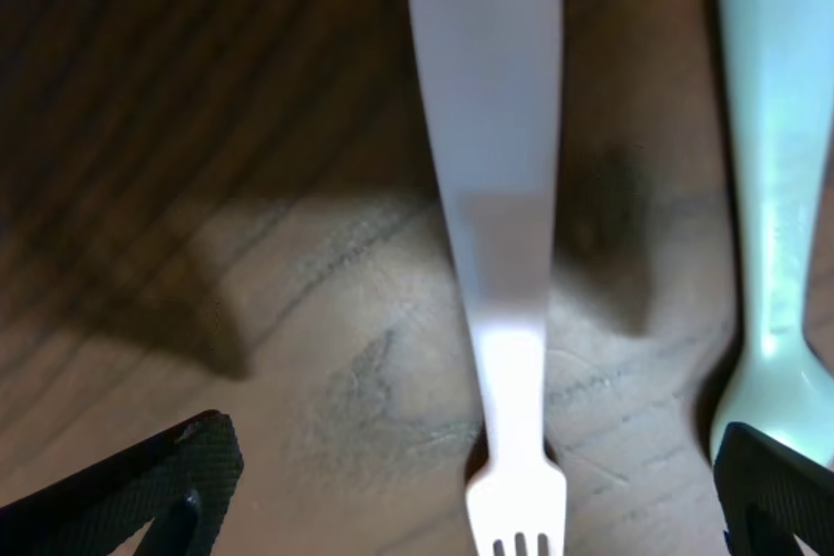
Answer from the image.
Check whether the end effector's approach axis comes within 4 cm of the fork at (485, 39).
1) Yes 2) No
2
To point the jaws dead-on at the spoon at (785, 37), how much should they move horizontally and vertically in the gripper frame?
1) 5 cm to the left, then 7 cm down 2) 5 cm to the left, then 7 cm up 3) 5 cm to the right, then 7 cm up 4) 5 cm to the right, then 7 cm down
3
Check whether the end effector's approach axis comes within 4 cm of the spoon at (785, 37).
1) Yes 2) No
2
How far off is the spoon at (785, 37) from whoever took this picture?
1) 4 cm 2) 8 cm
2
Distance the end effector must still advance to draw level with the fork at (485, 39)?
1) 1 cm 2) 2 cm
1
